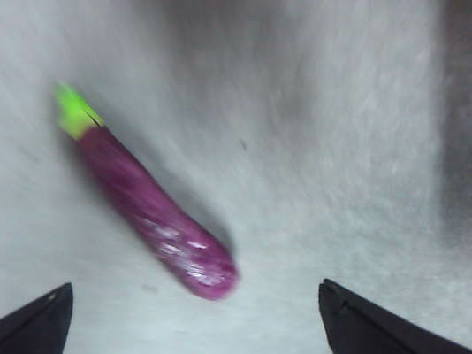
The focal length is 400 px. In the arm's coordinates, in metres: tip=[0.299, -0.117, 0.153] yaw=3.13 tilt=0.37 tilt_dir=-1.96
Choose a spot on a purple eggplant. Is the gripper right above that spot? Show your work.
Purple eggplant: pixel (192, 252)
Where the gripper would land: (170, 254)
Offset right in the picture ~ 0.013 m
Offset up in the picture ~ 0.001 m
Picture right, in the arm's axes = (cos(yaw), sin(yaw)) = (cos(3.13), sin(3.13)) = (-1.000, 0.012)
Picture up, in the arm's axes = (-sin(yaw), cos(yaw)) = (-0.012, -1.000)
Move = offset right * picture right + offset up * picture up = 0.013 * (-1.000, 0.012) + 0.001 * (-0.012, -1.000) = (-0.013, -0.001) m
Goal = tip + move = (0.299, -0.117) + (-0.013, -0.001) = (0.286, -0.118) m
Distance to move = sqrt((-0.013)**2 + (-0.001)**2) = 0.013 m
Lined up (within 0.02 m)? 0.013 < 0.02, so yes
